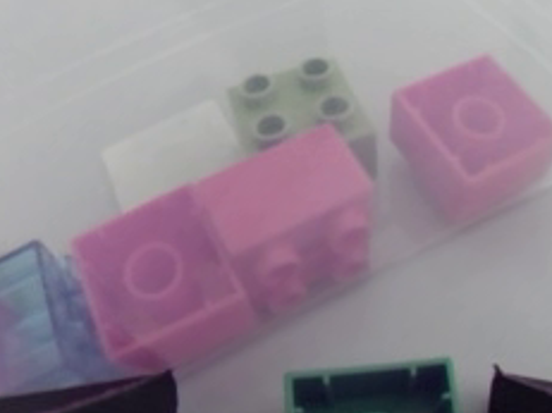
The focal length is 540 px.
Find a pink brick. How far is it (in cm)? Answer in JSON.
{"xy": [287, 201], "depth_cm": 10.8}
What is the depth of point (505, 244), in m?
0.133
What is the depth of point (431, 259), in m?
0.133
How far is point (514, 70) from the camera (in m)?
0.167
